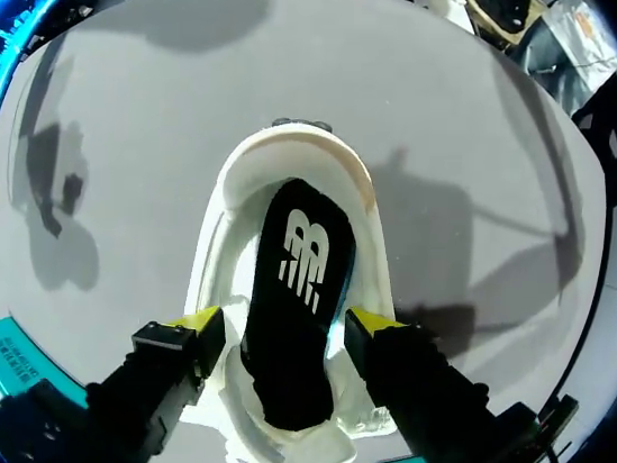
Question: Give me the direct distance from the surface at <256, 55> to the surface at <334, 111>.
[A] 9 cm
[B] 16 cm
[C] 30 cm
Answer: [A]

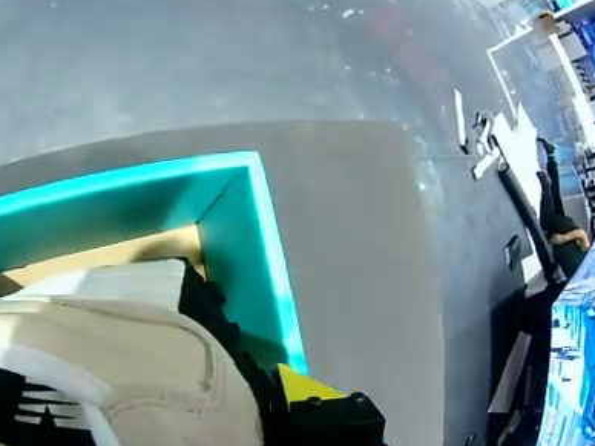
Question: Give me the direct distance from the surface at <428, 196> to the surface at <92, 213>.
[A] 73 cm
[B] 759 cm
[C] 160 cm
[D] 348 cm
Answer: [C]

